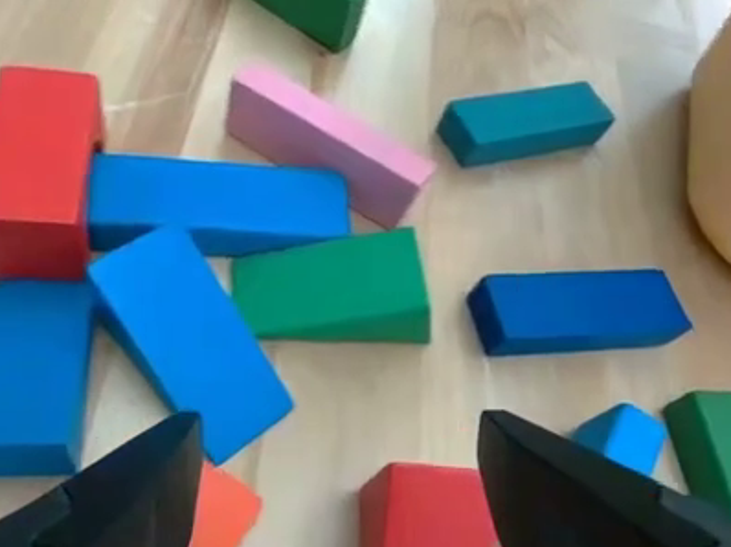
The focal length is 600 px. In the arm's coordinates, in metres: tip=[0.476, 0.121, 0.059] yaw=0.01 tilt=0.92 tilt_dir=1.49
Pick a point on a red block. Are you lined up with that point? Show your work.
Red block: at (430, 536)
Spot straight below the gripper: (298, 516)
Error right in the image ≈ 0.030 m
Error up in the image ≈ -0.009 m
Image right, in the arm's axes = (cos(yaw), sin(yaw)) = (cos(0.01), sin(0.01)) = (1.000, 0.010)
Image up, in the arm's axes = (-sin(yaw), cos(yaw)) = (-0.010, 1.000)
Move = error right * image right + error up * image up = 0.030 * (1.000, 0.010) + (-0.009) * (-0.010, 1.000) = (0.030, -0.009) m
Target = tip + move = (0.476, 0.121) + (0.030, -0.009) = (0.506, 0.112) m
Distance to move = sqrt(0.030^2 + (-0.009)^2) = 0.031 m
Lined up (within 0.02 m)? 0.031 >= 0.02, so no
